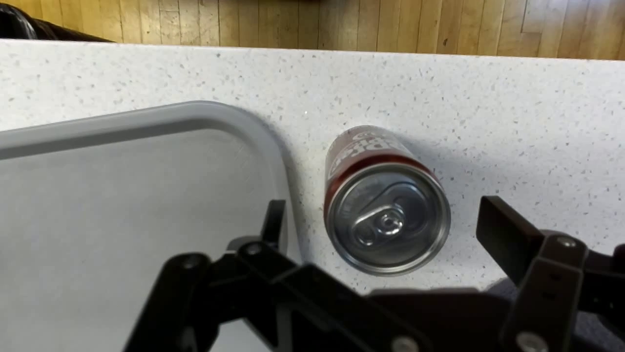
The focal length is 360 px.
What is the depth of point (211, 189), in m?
0.263
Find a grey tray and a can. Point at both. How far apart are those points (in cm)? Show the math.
Grey tray: pixel (137, 186), depth ≈ 26.4 cm
Can: pixel (387, 213), depth ≈ 15.6 cm
Gap in the image plane ≈ 16.3 cm
Depth gap = 26.4 - 15.6 = 10.8 cm
Distance = √(gap in the image plane² + depth gap²) = √(16.3² + 10.8²) = 19.6 cm
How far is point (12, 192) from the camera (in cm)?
26.8
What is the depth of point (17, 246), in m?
0.279
